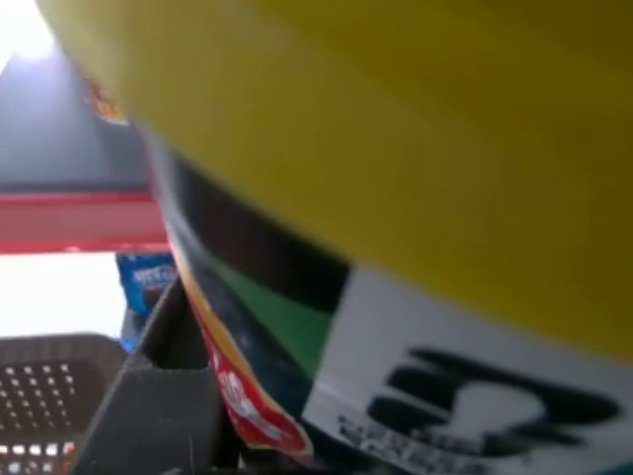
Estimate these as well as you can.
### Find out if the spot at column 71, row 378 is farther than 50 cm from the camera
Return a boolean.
false

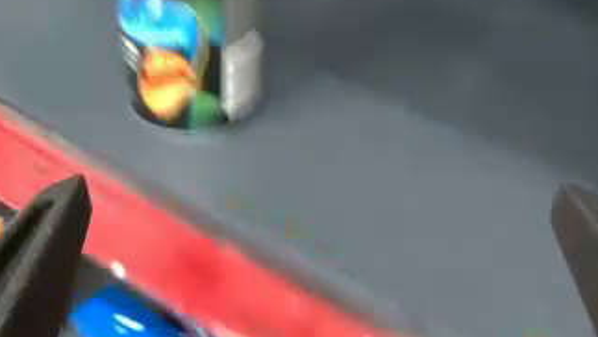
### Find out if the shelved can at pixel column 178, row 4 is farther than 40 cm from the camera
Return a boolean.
false

